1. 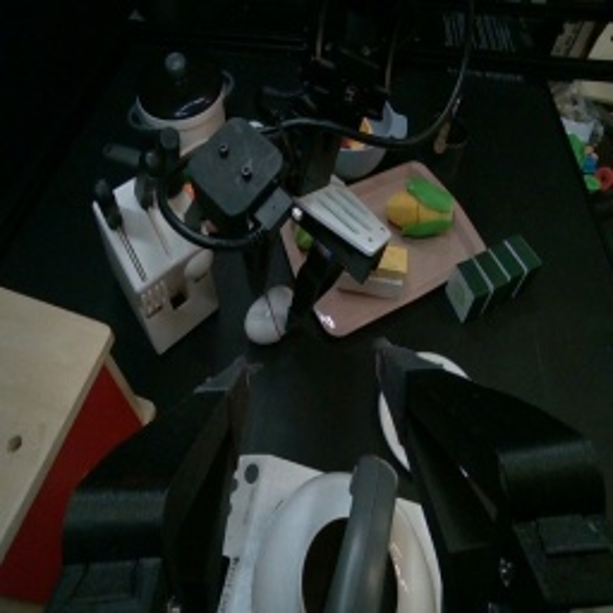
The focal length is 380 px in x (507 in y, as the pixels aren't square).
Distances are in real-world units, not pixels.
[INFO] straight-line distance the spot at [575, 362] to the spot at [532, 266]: 8.9 centimeters
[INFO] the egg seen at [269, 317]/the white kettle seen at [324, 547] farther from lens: The egg
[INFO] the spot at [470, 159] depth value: 55.6 centimeters
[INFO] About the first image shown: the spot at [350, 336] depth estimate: 40.4 centimeters
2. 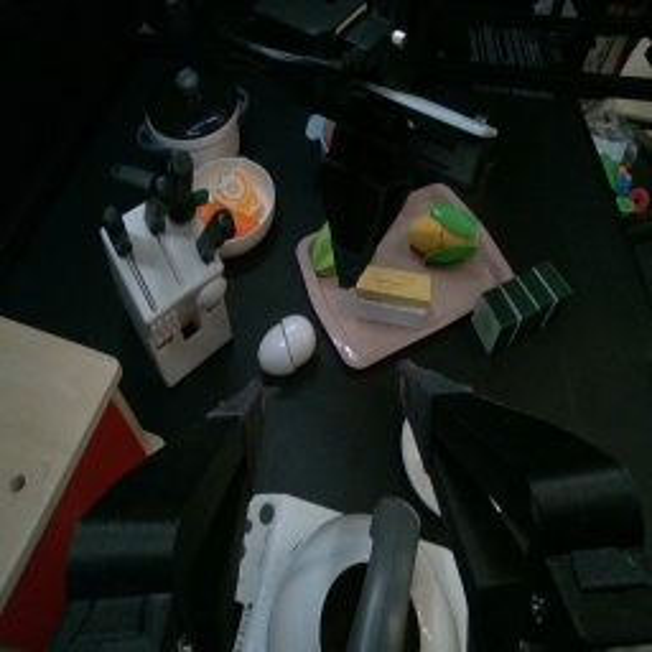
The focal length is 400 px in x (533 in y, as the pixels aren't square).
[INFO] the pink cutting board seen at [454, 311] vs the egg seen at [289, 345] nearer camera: The egg
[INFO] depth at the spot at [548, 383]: 40.9 centimeters
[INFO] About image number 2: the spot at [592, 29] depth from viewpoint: 85.2 centimeters
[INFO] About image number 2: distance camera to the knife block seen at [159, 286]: 30.3 centimeters
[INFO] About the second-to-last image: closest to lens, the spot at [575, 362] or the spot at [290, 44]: The spot at [575, 362]
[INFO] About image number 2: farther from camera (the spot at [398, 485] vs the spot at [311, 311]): The spot at [311, 311]
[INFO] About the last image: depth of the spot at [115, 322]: 42.7 centimeters
